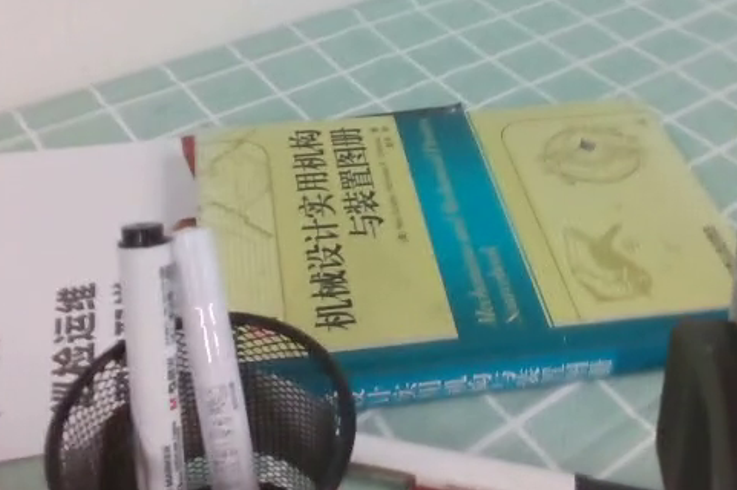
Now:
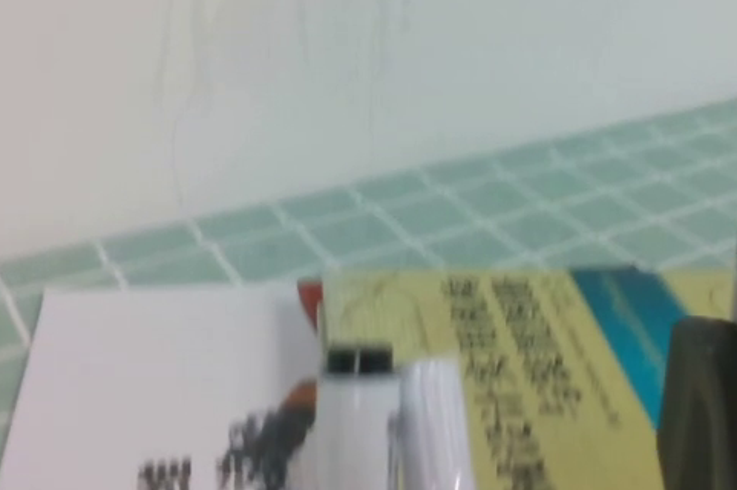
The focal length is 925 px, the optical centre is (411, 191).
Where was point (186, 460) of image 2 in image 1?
[91, 286]
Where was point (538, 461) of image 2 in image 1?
[342, 271]
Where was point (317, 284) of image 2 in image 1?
[193, 141]
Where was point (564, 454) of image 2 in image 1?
[361, 264]
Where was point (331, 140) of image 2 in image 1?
[209, 6]
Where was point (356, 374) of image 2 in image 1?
[138, 245]
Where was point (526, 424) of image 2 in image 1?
[337, 244]
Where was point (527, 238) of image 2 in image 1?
[377, 84]
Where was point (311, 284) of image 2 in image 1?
[191, 139]
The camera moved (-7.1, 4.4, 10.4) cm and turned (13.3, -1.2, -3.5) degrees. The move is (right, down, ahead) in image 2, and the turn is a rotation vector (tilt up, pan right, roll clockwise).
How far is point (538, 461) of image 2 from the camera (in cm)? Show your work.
Same point in image 1: (342, 271)
Lens distortion: small
Without the rotation = (342, 271) rotated by (-13.3, 1.2, 3.5) degrees = (347, 491)
Shift in x = 347 - 538 = -191 px
Pixels from centre = 347 - 411 = -64 px
Depth = (focal length · move right - pixels from centre · move ahead) / shift = (925 · (-7.1) - (-64) · 10.4) / (-191) = (-6567.5 - (-665.6)) / (-191) = -5901.9 / (-191) = 30.9 cm
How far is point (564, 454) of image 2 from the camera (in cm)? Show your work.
Same point in image 1: (361, 264)
Lens distortion: small
Without the rotation = (361, 264) rotated by (-13.3, 1.2, 3.5) degrees = (367, 485)
Shift in x = 367 - 564 = -197 px
Pixels from centre = 367 - 411 = -44 px
Depth = (focal length · move right - pixels from centre · move ahead) / shift = (925 · (-7.1) - (-44) · 10.4) / (-197) = (-6567.5 - (-457.6)) / (-197) = -6109.9 / (-197) = 31.0 cm
